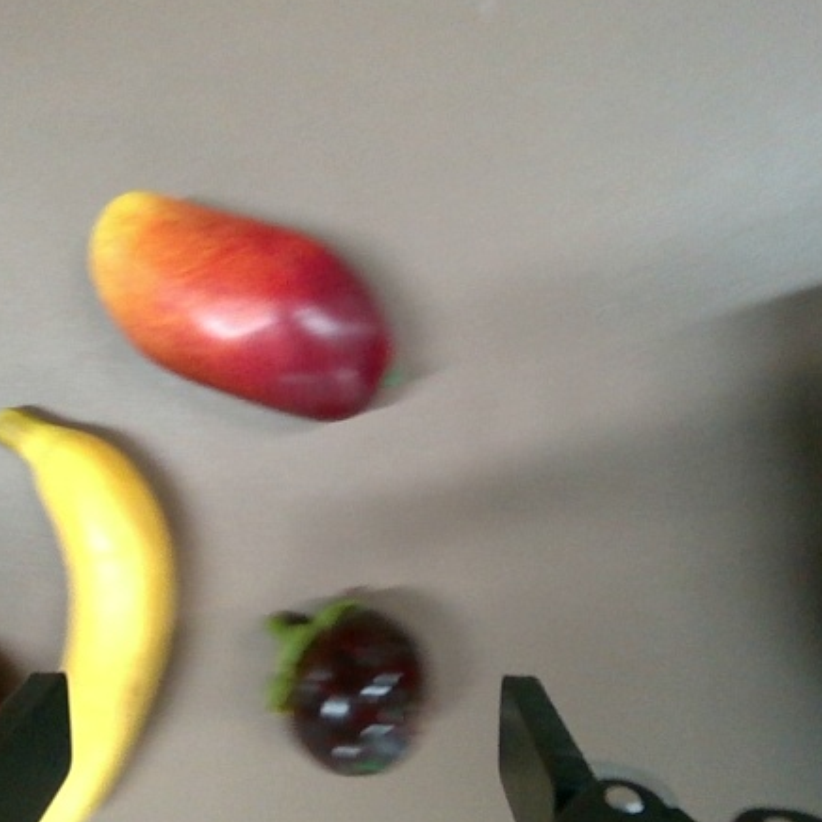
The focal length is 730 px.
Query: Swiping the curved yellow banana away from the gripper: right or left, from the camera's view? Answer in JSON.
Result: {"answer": "left"}
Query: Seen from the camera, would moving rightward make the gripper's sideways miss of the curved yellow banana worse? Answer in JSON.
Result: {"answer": "yes"}
